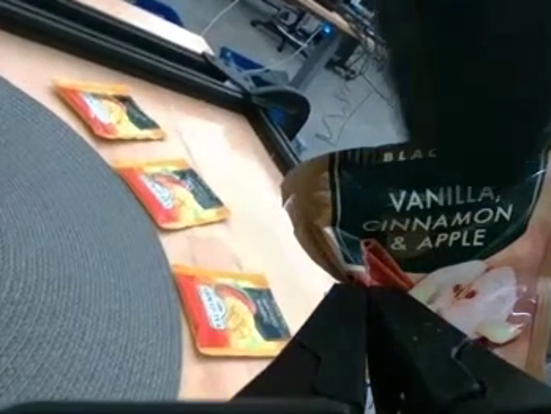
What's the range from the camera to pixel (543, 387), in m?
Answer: Approximately 0.058 metres
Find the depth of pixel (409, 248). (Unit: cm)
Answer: Approximately 9.7 centimetres
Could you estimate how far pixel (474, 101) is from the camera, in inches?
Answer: Approximately 2.7 inches
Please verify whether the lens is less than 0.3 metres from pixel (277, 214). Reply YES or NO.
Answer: NO
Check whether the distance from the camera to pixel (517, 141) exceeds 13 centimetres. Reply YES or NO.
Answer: NO
